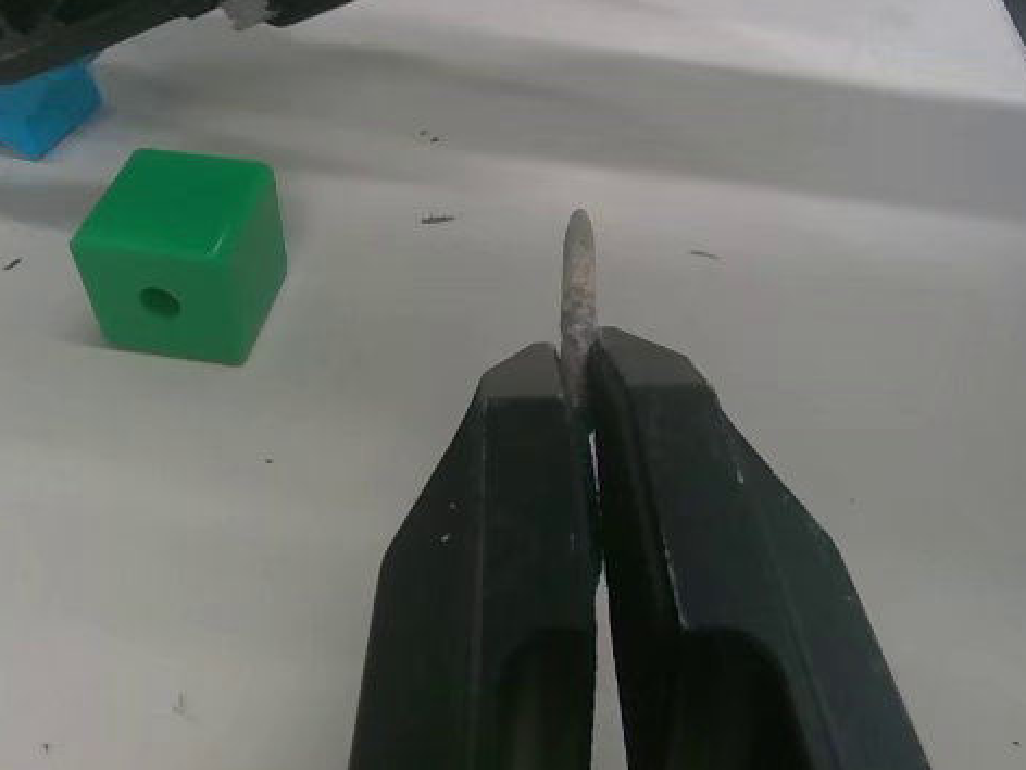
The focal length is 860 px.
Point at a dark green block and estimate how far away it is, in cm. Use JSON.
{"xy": [177, 255], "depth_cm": 15.0}
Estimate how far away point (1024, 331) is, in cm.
18.8
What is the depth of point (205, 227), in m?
0.15
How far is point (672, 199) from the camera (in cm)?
21.4
